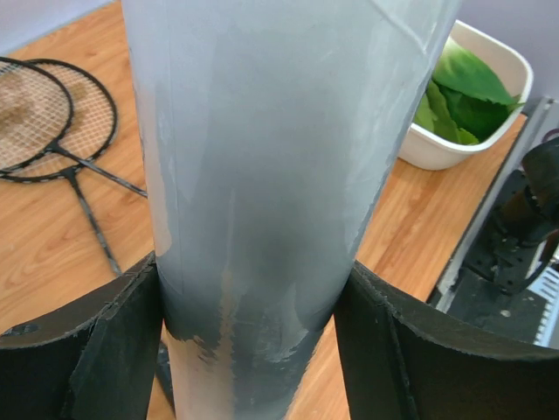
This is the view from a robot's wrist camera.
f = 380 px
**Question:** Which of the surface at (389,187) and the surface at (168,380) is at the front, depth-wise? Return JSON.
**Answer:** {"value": "surface at (168,380)"}

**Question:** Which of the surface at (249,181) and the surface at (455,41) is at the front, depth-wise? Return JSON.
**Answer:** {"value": "surface at (249,181)"}

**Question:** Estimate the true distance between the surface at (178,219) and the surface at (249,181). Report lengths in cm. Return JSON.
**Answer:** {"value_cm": 2.3}

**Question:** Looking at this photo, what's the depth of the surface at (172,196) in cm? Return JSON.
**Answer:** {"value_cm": 8.4}

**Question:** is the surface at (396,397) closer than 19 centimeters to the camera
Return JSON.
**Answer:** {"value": true}

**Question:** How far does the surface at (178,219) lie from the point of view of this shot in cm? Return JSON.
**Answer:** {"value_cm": 8.7}

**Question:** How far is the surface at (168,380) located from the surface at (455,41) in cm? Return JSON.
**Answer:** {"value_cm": 66.6}

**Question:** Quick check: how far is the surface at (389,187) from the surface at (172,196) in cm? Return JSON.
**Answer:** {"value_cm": 48.9}

